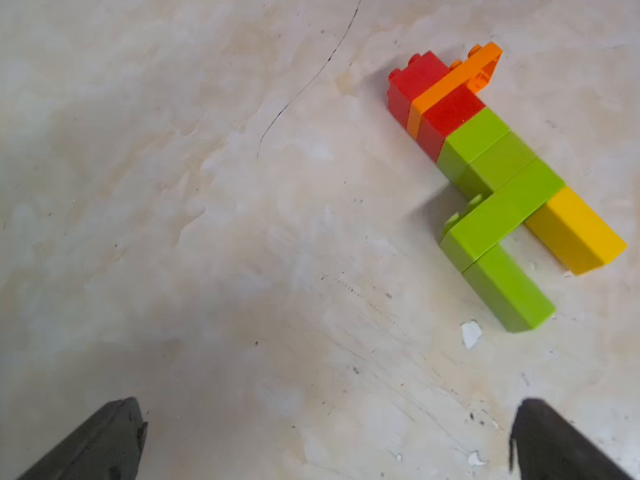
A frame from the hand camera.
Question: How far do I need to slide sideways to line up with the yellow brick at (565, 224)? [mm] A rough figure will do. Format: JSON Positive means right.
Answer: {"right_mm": 125}

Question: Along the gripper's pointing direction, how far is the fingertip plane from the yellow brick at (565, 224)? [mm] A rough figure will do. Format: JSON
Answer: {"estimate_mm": 114}

